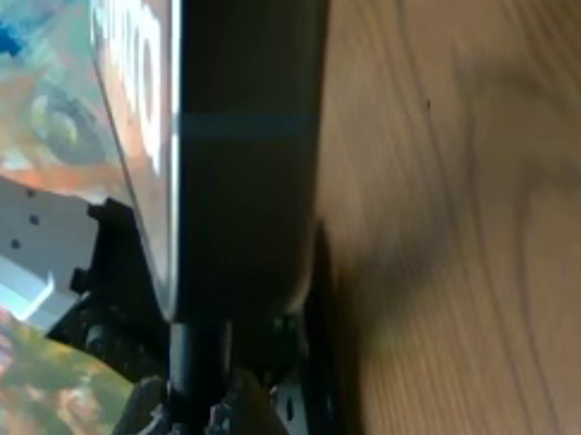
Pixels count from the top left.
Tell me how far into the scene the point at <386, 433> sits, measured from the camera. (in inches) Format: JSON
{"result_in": 16.6}

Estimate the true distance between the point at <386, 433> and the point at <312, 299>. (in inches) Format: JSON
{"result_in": 4.8}

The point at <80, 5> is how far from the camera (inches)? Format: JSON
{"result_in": 37.6}

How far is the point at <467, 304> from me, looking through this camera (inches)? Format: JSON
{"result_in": 15.7}

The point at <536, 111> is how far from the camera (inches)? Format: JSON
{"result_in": 15.8}

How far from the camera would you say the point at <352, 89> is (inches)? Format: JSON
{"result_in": 23.6}

